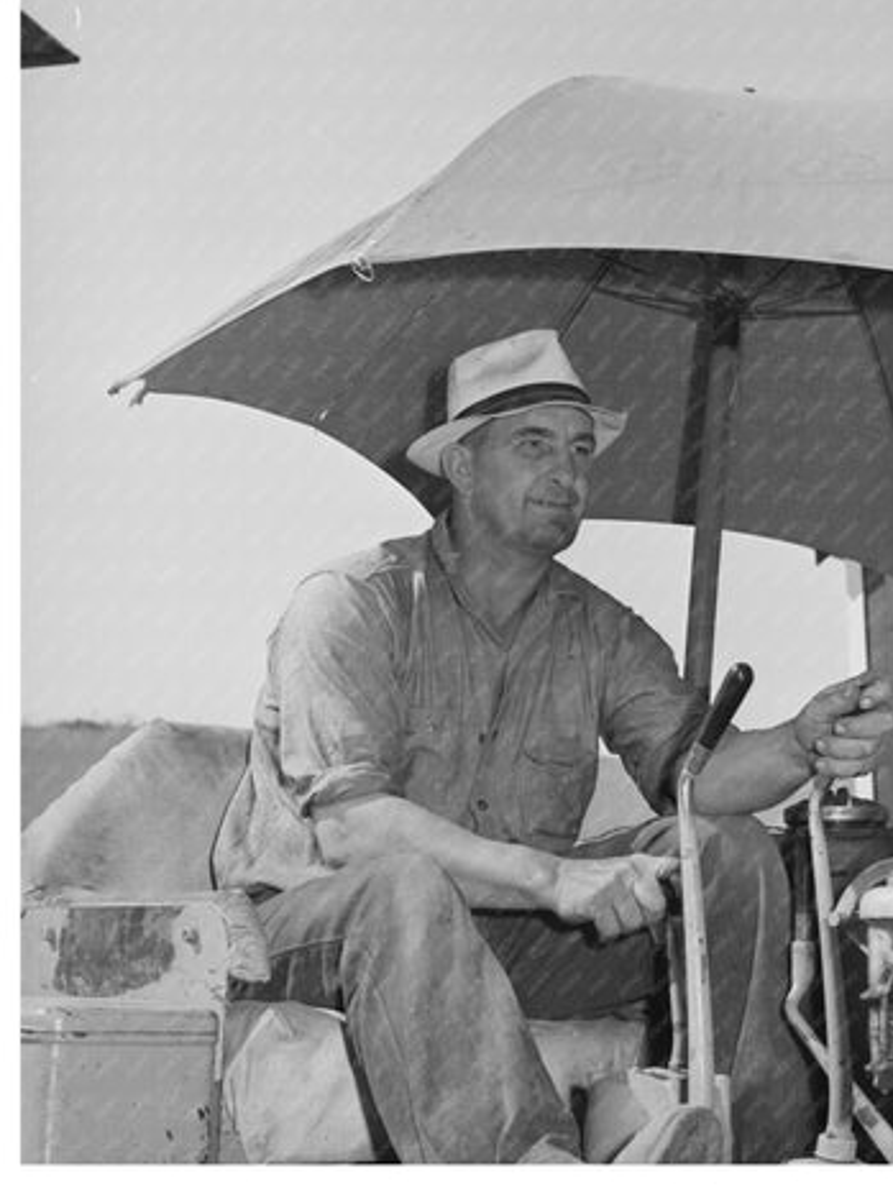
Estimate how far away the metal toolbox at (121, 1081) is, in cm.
239.3
